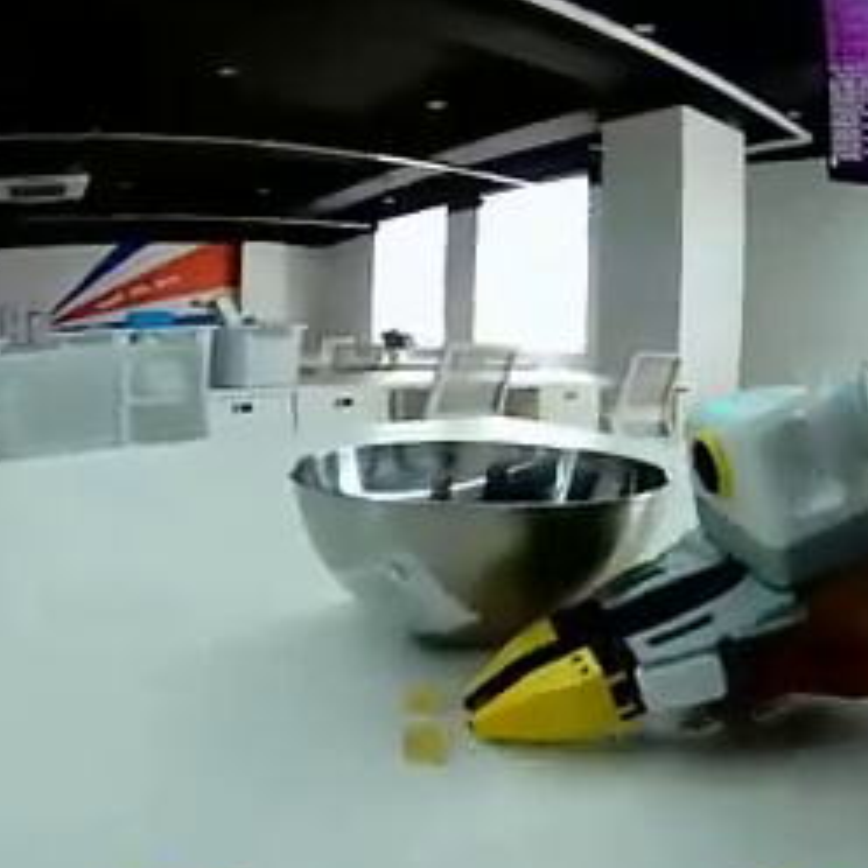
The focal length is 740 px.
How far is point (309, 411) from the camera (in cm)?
267.4
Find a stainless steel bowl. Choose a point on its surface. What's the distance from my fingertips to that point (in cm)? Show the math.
Where the fingertips would meet: pixel (488, 823), depth ≈ 12.4 cm
Stainless steel bowl: pixel (456, 540), depth ≈ 31.1 cm
Ahead = object depth - fingertip depth = 31.1 - 12.4 = 18.7 cm
Right of the fingertips ≈ -1.7 cm
Down from the fingertips ≈ -5.0 cm
Total distance = √(ahead² + right² + down²) = √(18.7² + (-1.7)² + (-5.0)²) = 19.4 cm
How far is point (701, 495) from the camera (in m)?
0.308
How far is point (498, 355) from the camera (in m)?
3.090
